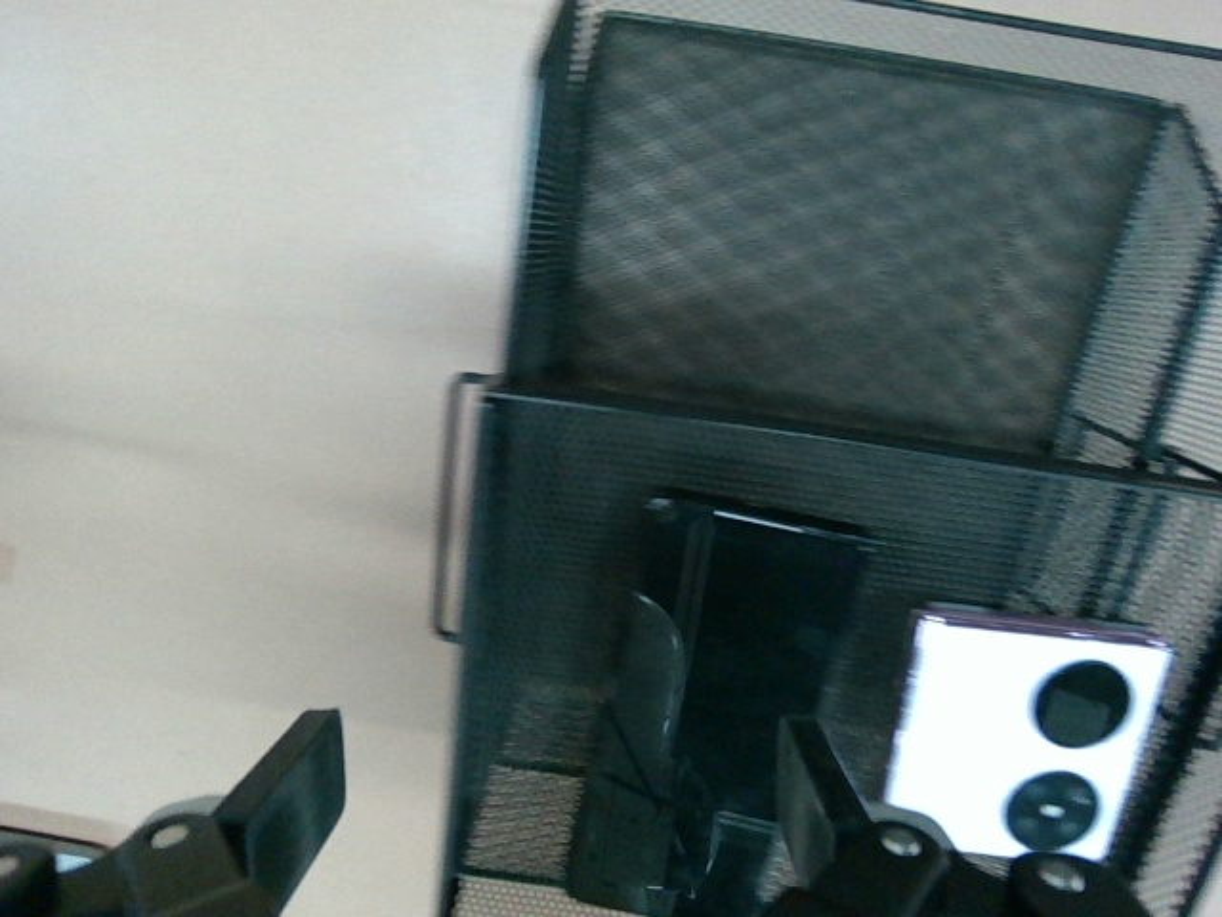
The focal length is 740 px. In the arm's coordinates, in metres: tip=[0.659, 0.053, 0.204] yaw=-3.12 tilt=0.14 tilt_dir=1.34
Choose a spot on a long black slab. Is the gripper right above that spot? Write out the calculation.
Long black slab: at (736, 709)
Spot straight below the gripper: (590, 570)
Offset right in the image ~ 0.048 m
Offset up in the image ~ -0.041 m
Image right, in the arm's axes = (cos(yaw), sin(yaw)) = (cos(-3.12), sin(-3.12)) = (-1.000, -0.022)
Image up, in the arm's axes = (-sin(yaw), cos(yaw)) = (0.022, -1.000)
Move = offset right * image right + offset up * image up = 0.048 * (-1.000, -0.022) + (-0.041) * (0.022, -1.000) = (-0.049, 0.040) m
New position = tip + move = (0.659, 0.053) + (-0.049, 0.040) = (0.610, 0.093) m
Length of the move = sqrt((-0.049)**2 + 0.040**2) = 0.063 m
Lined up (within 0.02 m)? 0.063 >= 0.02, so no
